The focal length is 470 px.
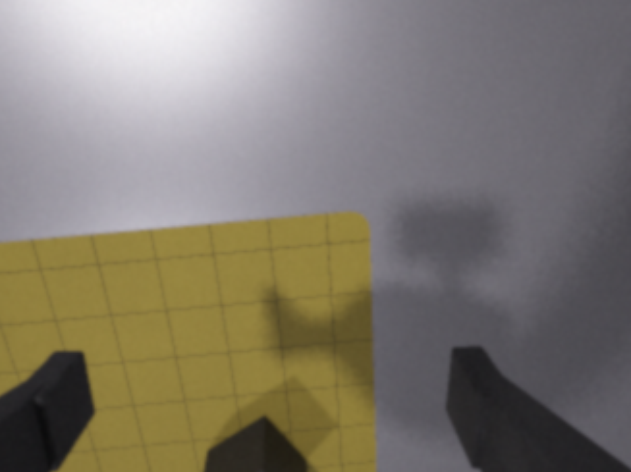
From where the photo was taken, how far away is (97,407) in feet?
0.999

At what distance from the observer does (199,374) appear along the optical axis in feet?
0.992

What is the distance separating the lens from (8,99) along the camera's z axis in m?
0.241

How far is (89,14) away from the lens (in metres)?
0.232

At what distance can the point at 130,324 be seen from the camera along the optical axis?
28.7 centimetres

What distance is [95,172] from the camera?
10.10 inches

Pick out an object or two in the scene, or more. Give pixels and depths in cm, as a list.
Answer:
- cube [257, 461]: 27.9 cm

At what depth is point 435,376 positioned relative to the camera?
1.042ft
